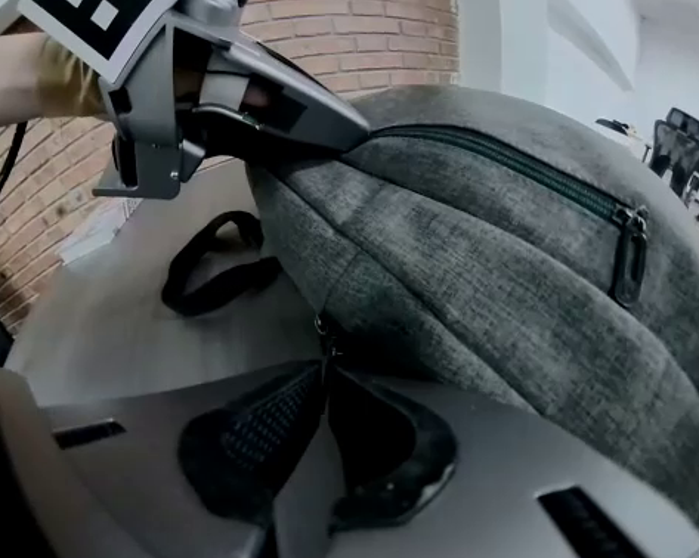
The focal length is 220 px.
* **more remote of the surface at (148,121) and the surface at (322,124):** The surface at (322,124)
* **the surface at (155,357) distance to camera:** 153 mm
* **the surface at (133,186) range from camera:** 90 mm
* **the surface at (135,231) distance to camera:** 322 mm
